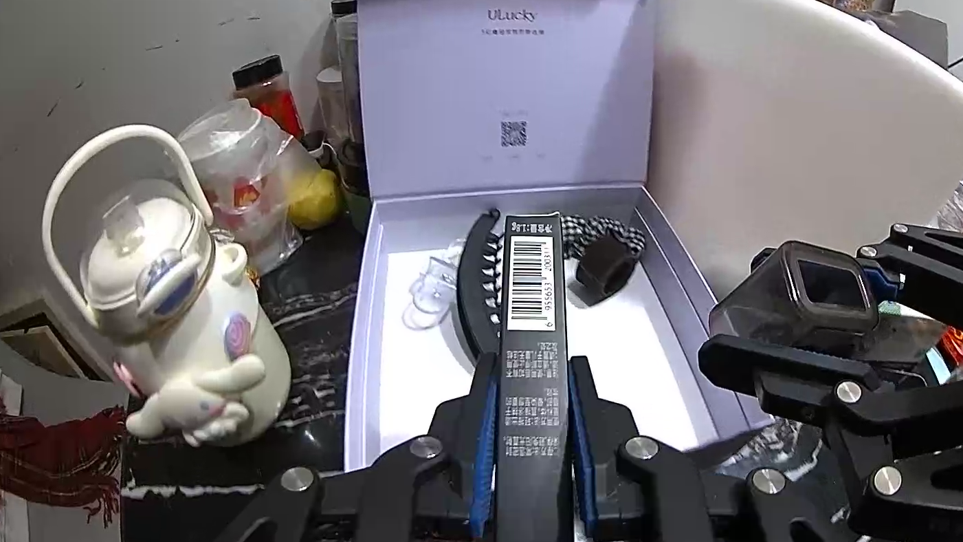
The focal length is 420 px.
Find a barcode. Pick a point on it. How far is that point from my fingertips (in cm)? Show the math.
Where the fingertips would meet: pixel (527, 367), depth ≈ 13.1 cm
Barcode: pixel (530, 284), depth ≈ 12.0 cm
Forward = object depth - fingertip depth = 12.0 - 13.1 = -1.1 cm
Right of the fingertips ≈ 0.1 cm
Down from the fingertips ≈ -2.7 cm
Total distance = √(forward² + right² + down²) = √((-1.1)² + 0.1² + (-2.7)²) = 2.9 cm
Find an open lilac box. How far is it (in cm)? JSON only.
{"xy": [366, 343], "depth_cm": 24.3}
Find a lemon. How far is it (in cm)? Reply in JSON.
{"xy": [318, 202], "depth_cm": 34.3}
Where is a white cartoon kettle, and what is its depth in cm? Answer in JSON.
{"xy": [181, 329], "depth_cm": 14.5}
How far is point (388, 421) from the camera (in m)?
0.239
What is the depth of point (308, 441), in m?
0.225
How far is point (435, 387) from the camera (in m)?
0.261
